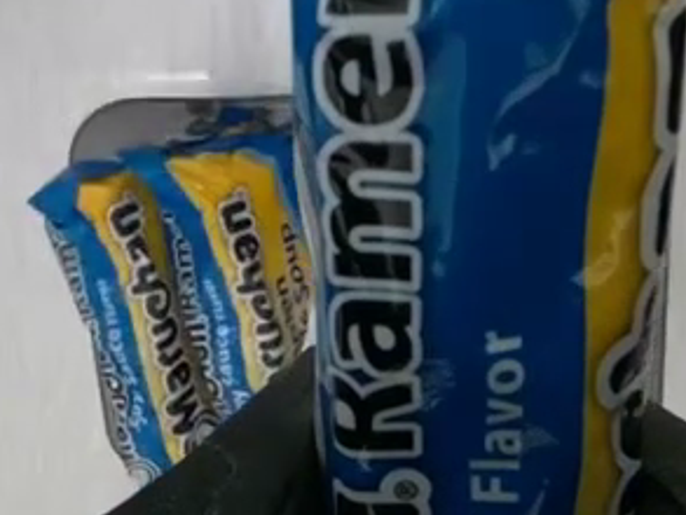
How far away does the spot at pixel <324, 73> sit from the point where this was shot? Give it in centimeters.
about 6.1 cm
Give the pixel coordinates of a blue-and-yellow Maruchan packet.
<478, 218>
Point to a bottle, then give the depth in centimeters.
The camera can't see the bottle from here.
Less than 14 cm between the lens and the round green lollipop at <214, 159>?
This photo doesn't show any round green lollipop.
Range to the blue packets at <174, 324>? Give it in centimeters.
about 24.9 cm
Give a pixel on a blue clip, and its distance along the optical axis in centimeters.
This image doesn't seem to have a blue clip in it.
I'd like the distance from the camera to the spot at pixel <115, 57>. Give it in centimeters.
about 33.3 cm
